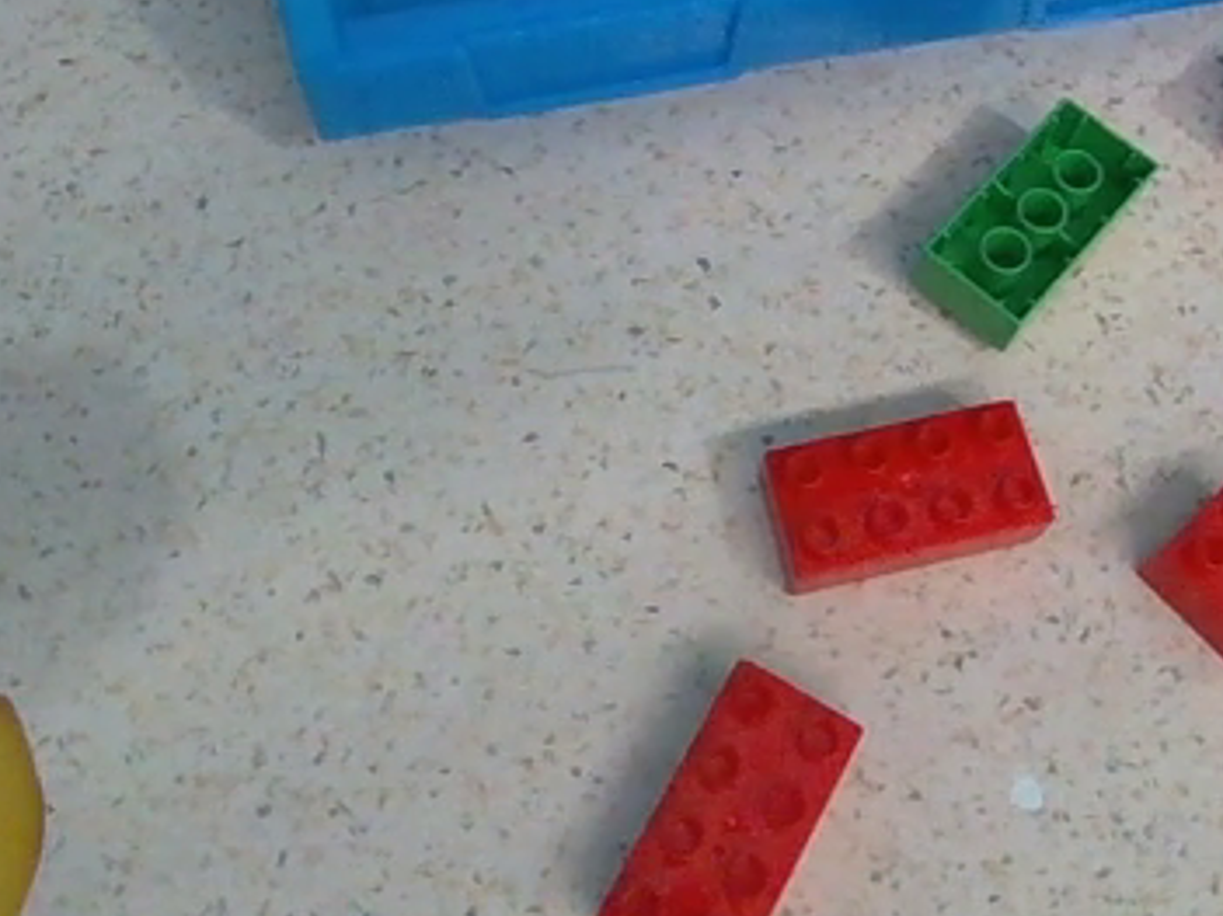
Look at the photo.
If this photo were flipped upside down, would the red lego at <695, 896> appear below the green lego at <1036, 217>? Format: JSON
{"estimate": "no"}

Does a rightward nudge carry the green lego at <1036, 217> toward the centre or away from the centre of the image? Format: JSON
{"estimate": "away from the centre"}

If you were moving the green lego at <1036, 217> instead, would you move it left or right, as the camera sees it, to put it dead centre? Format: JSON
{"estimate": "left"}

